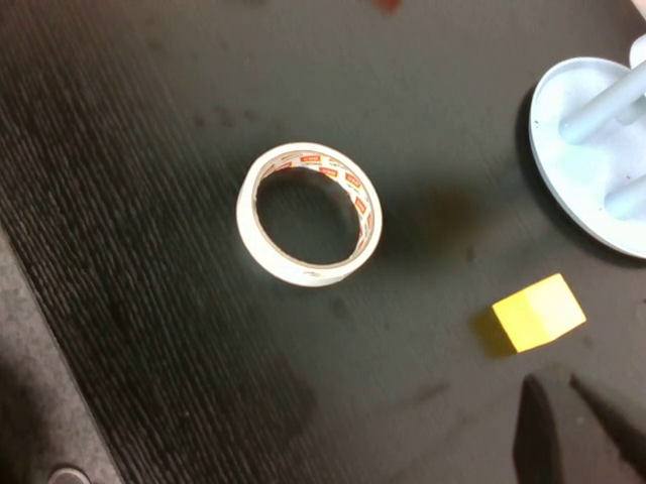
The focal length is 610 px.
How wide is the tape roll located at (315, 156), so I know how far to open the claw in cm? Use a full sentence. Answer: The tape roll located at (315, 156) is approximately 8.8 centimetres in width.
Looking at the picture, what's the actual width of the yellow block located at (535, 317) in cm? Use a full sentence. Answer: To fit around the yellow block located at (535, 317), the fingers should spread 4.6 centimetres.
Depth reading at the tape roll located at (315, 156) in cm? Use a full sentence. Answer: The z-distance from the camera to the tape roll located at (315, 156) is 38.1 centimetres.
